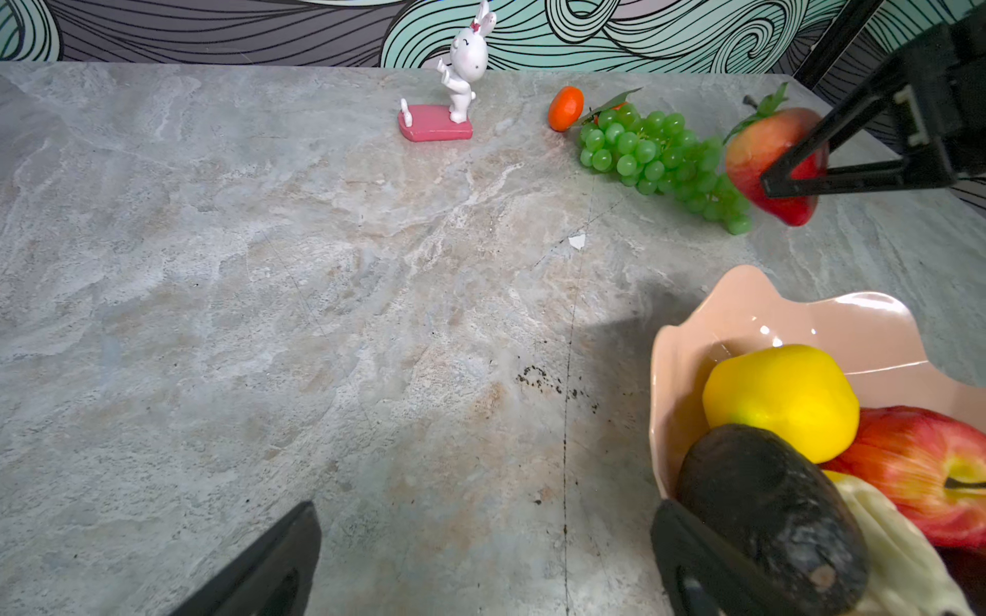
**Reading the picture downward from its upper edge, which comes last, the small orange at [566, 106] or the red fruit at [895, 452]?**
the red fruit

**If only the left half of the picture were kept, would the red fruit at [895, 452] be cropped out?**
yes

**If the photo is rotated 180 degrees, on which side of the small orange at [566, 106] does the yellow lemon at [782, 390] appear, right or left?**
left

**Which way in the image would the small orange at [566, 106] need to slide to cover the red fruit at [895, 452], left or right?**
right

